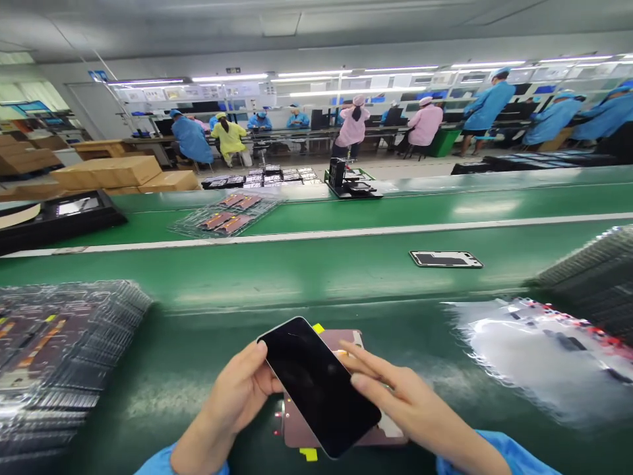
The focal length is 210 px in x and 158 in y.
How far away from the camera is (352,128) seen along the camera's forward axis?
11.600 ft

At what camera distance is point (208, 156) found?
133.37 inches

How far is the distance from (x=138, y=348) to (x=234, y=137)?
12.512 feet

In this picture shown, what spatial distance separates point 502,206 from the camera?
1035mm

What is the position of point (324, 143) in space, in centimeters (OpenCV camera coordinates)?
(12.5, -279.4, 473.4)

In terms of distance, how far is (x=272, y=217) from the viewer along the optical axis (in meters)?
0.804

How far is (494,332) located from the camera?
41.9cm

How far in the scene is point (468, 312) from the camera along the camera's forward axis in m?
0.467

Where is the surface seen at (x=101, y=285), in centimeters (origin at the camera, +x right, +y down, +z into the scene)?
(-43.2, 12.9, 35.5)

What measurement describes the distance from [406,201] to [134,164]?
2.123m

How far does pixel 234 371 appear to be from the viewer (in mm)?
226

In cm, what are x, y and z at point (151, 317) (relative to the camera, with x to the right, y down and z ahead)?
(-36.2, 23.5, 40.5)

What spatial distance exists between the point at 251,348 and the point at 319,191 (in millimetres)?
950

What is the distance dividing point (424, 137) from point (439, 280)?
4490 mm

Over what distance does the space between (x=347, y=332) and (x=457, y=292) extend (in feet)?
0.973

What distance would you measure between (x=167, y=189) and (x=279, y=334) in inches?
77.45

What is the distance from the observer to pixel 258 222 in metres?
0.766

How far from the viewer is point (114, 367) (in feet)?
1.009
